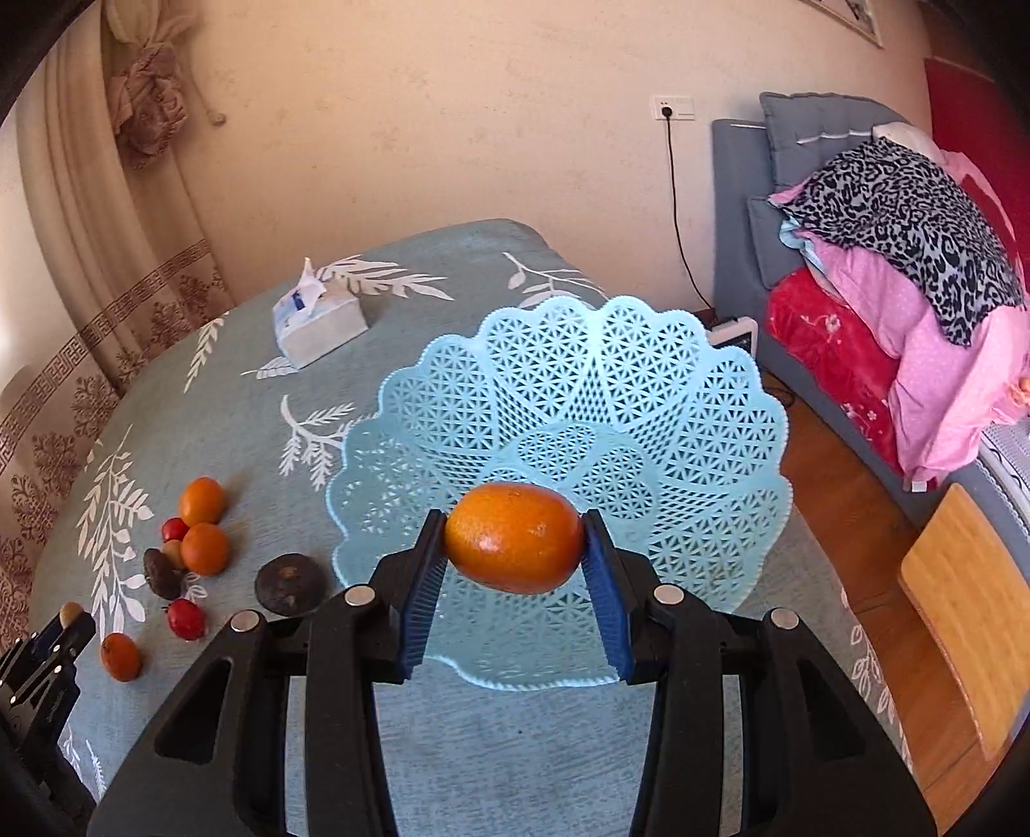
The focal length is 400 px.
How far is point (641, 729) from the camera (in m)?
0.115
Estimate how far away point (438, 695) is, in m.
0.147
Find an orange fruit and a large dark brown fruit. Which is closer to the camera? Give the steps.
Orange fruit: pixel (509, 536), depth ~ 10.0 cm
Large dark brown fruit: pixel (291, 583), depth ~ 17.8 cm
Compare the depths: 10.0 < 17.8
Closer to the camera: orange fruit
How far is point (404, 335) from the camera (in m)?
0.368
